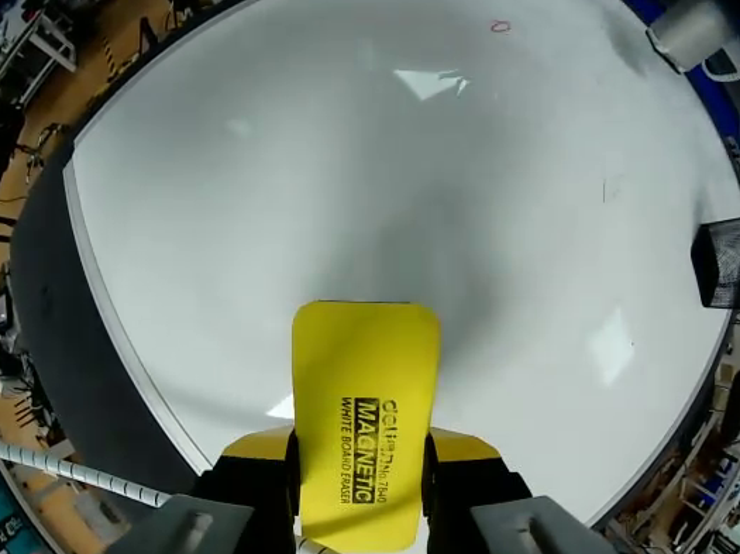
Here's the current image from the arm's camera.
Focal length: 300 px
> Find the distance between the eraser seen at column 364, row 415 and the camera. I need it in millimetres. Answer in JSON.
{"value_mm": 86}
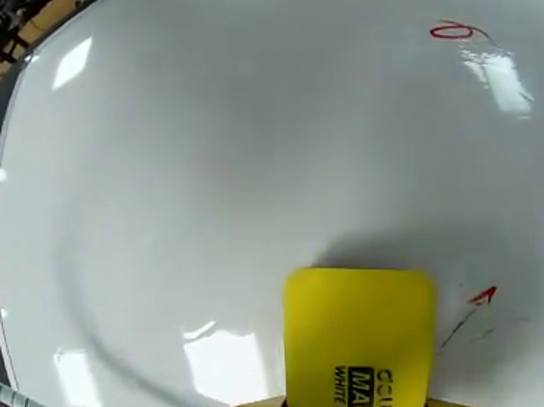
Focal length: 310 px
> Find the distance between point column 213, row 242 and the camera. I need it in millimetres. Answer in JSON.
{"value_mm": 138}
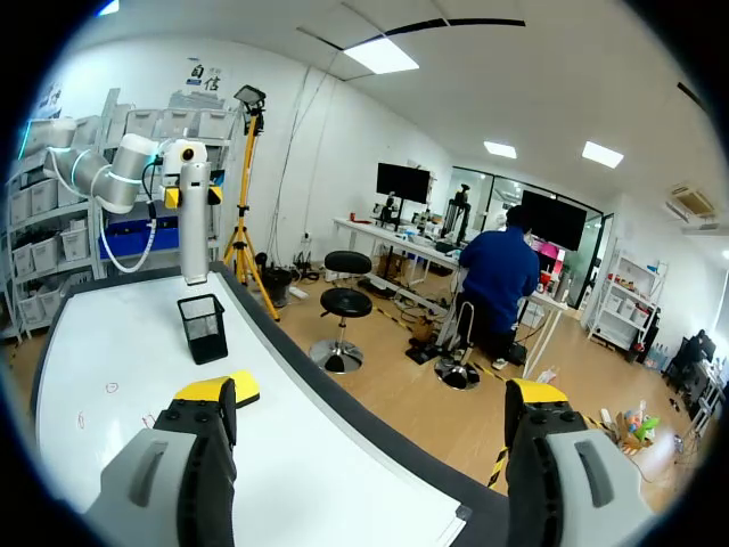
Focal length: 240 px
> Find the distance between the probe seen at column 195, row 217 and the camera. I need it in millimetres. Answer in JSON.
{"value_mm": 271}
